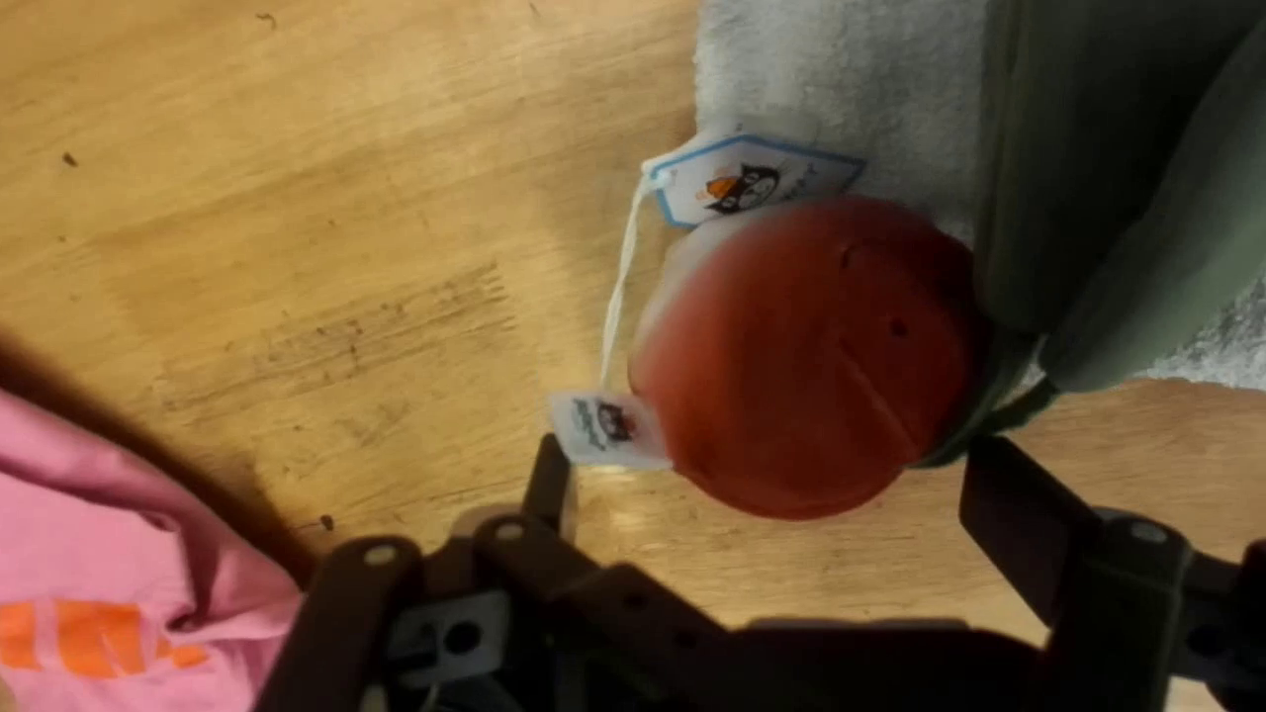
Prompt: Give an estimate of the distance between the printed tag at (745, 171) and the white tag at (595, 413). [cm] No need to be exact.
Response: 7

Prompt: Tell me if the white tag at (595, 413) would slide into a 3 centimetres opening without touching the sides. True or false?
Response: true

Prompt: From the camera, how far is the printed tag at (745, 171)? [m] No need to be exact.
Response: 0.18

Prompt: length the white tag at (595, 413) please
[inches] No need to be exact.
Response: 1

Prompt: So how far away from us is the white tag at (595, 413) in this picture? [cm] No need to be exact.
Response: 15

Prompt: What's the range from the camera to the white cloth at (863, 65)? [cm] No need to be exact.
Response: 16

